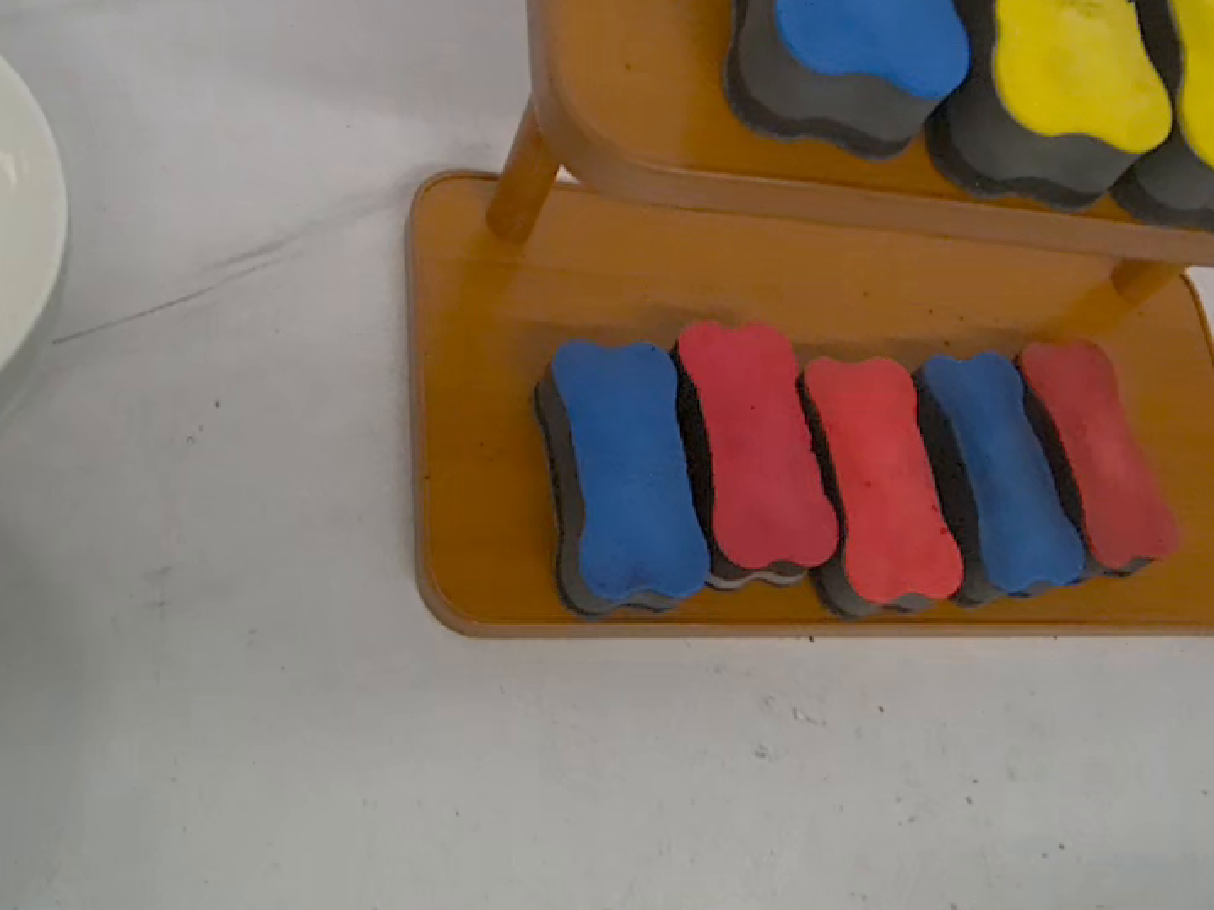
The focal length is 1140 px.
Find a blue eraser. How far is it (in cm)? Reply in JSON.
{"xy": [998, 492], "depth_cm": 32.8}
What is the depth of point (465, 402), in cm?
32.0
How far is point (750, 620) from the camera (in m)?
0.319
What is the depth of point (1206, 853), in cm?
34.3
